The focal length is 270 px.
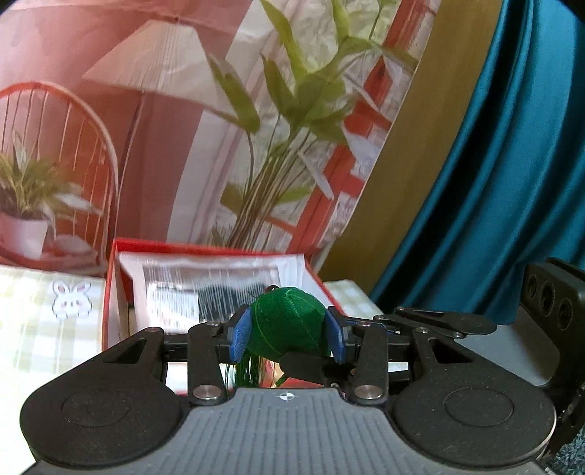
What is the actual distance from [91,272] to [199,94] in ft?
1.306

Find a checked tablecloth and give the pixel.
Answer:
(37, 329)

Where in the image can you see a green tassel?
(248, 369)

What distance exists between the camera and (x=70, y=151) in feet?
1.027

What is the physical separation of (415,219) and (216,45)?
66.7cm

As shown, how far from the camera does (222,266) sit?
36.6 cm

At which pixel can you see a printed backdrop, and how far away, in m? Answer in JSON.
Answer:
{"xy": [146, 128], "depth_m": 0.356}

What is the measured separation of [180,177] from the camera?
1.433ft

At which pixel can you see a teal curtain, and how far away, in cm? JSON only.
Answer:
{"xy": [512, 164], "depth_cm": 39.1}

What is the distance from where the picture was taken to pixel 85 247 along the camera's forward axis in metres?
0.416

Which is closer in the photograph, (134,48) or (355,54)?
(134,48)

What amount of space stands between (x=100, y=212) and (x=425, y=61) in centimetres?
74.6

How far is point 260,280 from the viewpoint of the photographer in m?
0.399

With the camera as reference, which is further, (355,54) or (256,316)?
(355,54)

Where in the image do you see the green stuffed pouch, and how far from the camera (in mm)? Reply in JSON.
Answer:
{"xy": [288, 322], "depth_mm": 129}

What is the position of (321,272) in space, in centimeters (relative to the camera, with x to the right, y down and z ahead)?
(9.2, 7.0, 71.2)

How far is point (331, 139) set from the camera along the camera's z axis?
0.501 meters

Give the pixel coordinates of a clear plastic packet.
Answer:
[212,288]

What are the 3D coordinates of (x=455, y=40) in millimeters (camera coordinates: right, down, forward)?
(426, -518, 436)

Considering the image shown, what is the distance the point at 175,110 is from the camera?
0.362m

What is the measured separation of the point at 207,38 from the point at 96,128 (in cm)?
21.7

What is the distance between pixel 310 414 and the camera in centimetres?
5.3
